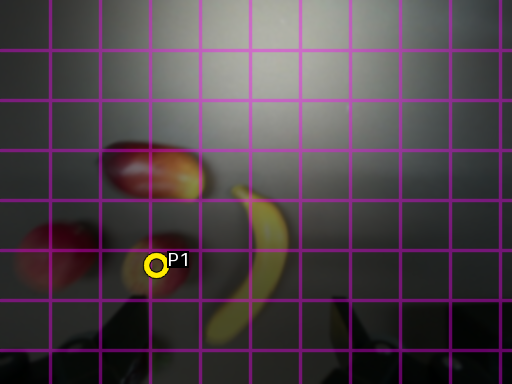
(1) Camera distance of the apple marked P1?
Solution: 32.9 cm
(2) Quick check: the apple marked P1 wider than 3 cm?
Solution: yes
